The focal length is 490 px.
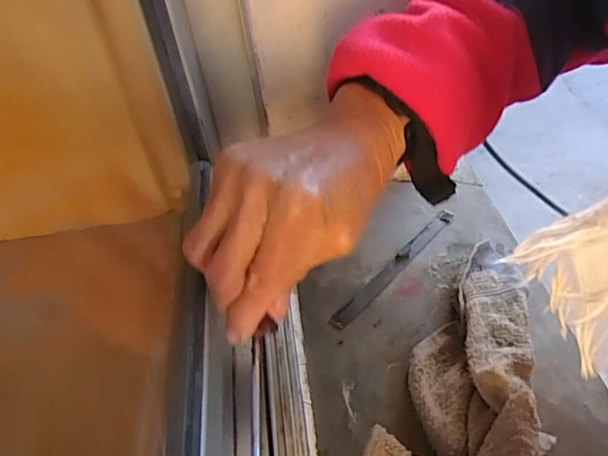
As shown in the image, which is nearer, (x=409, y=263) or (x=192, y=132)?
(x=192, y=132)

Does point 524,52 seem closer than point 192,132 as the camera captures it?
Yes

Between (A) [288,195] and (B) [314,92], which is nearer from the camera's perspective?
(A) [288,195]

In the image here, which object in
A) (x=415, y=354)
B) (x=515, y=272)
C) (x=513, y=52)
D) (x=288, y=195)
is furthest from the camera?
(x=515, y=272)

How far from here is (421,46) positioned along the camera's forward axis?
25.7 centimetres

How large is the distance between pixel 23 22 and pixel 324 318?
11.21 inches

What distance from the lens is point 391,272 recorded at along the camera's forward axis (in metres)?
0.395

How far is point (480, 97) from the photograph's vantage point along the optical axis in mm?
277

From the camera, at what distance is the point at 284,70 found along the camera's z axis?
380 mm

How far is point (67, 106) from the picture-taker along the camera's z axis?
0.359 meters

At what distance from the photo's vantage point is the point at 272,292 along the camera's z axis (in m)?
0.239

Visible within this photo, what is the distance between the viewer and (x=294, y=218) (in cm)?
21.6

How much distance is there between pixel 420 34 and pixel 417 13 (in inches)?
0.84

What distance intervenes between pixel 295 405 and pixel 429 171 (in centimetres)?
15.8

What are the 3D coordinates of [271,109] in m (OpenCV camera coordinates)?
(-0.027, -0.096, 0.399)

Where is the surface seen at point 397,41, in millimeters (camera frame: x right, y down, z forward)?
(50, -99, 262)

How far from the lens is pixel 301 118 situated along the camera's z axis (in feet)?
1.342

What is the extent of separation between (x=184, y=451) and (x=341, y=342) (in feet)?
0.533

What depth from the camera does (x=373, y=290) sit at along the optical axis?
382 mm

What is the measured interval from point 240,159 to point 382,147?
7.6 centimetres

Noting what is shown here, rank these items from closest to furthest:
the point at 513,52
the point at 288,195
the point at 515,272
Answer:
the point at 288,195
the point at 513,52
the point at 515,272

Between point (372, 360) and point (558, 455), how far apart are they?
4.71 inches

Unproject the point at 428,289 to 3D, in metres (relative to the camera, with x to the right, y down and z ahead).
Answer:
(0.096, 0.047, 0.383)
